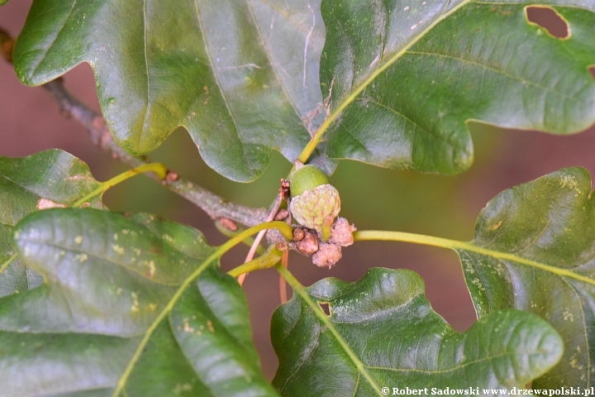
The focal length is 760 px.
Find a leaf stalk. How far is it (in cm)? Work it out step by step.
Location: (122, 178)
Edge pixels: (72, 205), (163, 165)
Apparent size = √((163 - 72)² + (205 - 165)²) = 99 px
Physical size ≈ 2.4 cm
Depth = focal length × physical size / apparent size = 760 × 2.4 / 99 = 18.4 cm
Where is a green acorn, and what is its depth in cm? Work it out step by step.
Location: (313, 199)
Edge pixels: (300, 163), (328, 239)
Apparent size = √((328 - 300)² + (239 - 163)²) = 81 px
Physical size ≈ 1.7 cm
Depth = focal length × physical size / apparent size = 760 × 1.7 / 81 = 16.0 cm
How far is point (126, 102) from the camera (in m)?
0.16
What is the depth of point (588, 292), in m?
0.17
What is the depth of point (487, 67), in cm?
14.8
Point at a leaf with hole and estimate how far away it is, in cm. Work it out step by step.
Location: (400, 342)
Edge pixels: (271, 332), (561, 350)
Apparent size = √((561 - 271)² + (350 - 332)²) = 291 px
Physical size ≈ 6.2 cm
Depth = focal length × physical size / apparent size = 760 × 6.2 / 291 = 16.2 cm
